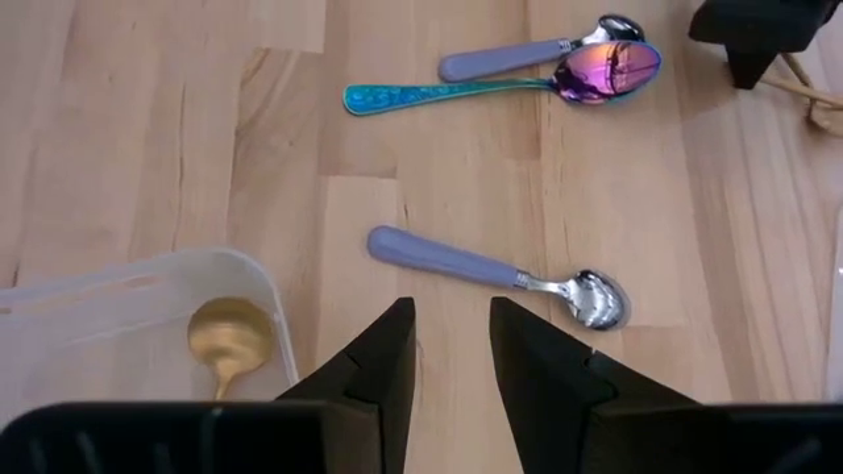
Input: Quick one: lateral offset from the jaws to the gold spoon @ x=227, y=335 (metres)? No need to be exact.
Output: That's 0.10 m to the left.
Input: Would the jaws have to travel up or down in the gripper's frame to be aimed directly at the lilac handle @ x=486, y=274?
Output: Move down.
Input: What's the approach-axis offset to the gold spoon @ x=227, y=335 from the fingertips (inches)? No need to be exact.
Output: Roughly 3 in ahead of the tips.
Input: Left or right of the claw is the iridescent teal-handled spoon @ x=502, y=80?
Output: Going by the photo, right.
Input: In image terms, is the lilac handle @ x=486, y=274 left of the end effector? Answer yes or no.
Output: no
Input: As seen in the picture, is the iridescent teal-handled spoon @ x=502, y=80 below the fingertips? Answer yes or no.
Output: No.
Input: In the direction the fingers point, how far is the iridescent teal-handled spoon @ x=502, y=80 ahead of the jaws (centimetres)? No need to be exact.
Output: 20 cm.
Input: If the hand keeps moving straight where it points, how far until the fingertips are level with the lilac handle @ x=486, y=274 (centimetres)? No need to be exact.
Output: 12 cm from the fingertips.
